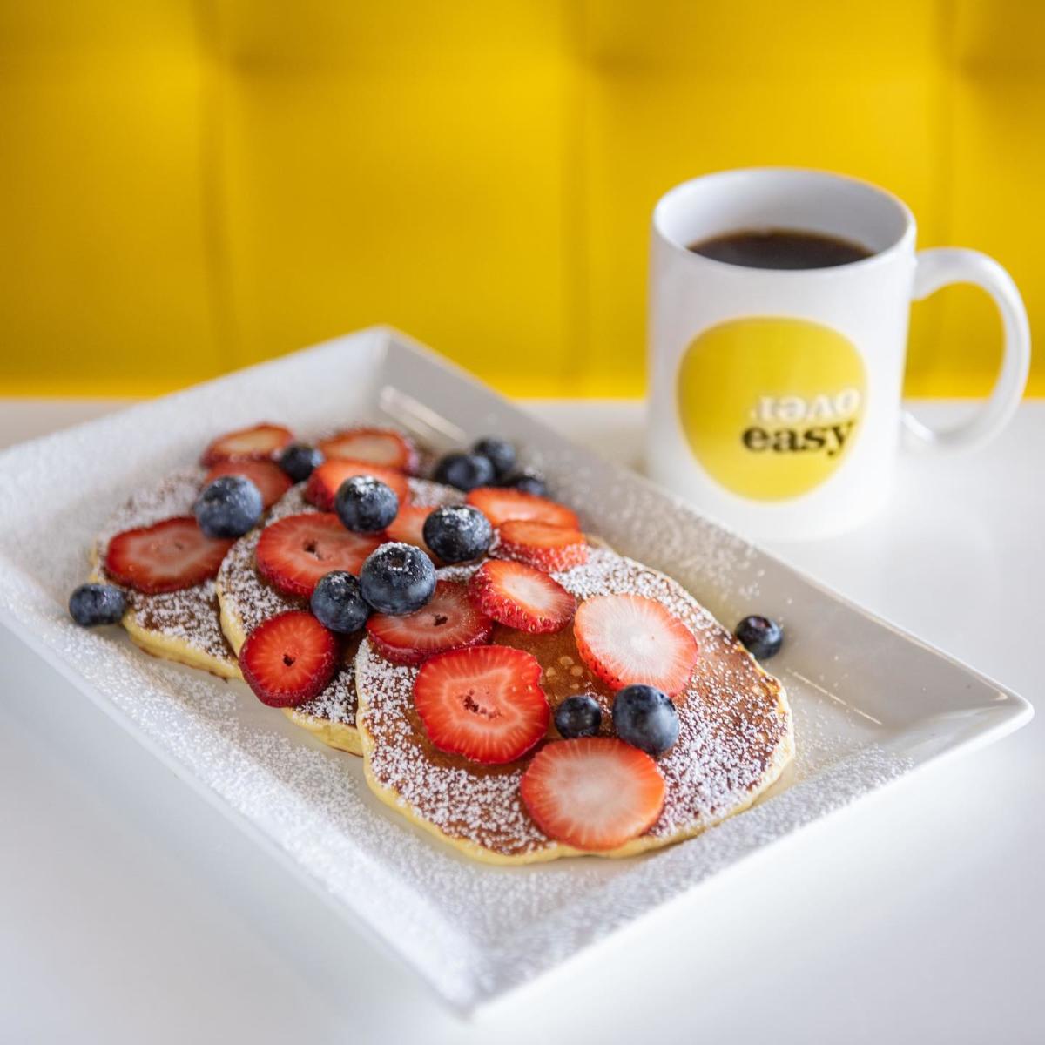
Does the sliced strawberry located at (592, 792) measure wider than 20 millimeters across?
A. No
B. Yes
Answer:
B.
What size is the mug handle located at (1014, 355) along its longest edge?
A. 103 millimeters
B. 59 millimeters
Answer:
B.
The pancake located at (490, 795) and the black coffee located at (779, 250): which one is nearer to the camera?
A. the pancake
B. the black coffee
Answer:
A.
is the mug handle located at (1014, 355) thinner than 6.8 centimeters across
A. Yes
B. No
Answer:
A.
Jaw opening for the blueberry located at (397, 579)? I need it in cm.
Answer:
2.0 centimeters
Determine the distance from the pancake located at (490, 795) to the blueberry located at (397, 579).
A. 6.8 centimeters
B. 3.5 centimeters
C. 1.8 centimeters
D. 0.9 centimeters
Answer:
A.
